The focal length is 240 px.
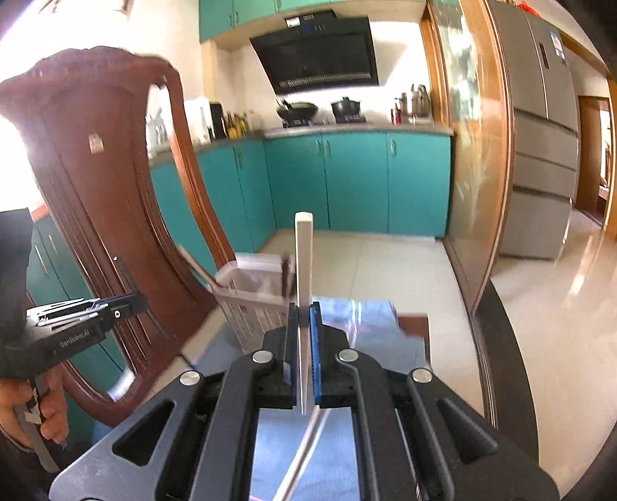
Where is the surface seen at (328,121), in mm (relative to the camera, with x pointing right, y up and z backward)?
(182, 1011, -1666)

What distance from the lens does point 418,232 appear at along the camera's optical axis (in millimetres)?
1479

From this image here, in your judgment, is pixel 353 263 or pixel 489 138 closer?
pixel 489 138

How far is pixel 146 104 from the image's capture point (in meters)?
0.277

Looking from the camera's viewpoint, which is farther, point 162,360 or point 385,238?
point 385,238

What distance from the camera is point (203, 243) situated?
104.6 centimetres

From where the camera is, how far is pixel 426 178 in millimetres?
1289

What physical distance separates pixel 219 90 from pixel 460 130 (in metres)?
1.836

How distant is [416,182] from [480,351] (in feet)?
3.426

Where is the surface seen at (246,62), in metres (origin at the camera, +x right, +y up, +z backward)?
(-0.541, 1.721, -1.629)

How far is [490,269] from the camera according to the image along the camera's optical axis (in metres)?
0.728

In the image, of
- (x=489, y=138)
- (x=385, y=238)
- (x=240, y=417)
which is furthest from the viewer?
(x=385, y=238)

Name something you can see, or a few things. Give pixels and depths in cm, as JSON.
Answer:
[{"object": "wooden chair", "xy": [108, 200], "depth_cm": 23.7}, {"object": "pale chopstick", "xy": [303, 262], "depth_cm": 9.5}]

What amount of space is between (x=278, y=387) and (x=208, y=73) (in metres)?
2.110

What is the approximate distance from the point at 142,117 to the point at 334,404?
43.8 cm

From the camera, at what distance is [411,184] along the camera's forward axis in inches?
52.76

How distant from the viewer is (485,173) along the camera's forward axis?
2.485 ft

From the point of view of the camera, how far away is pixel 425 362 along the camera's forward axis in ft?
0.984
